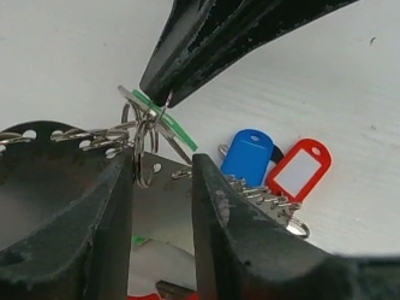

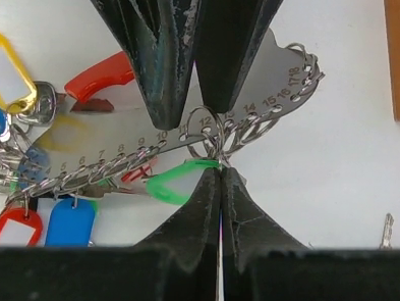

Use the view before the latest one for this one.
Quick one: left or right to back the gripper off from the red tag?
left

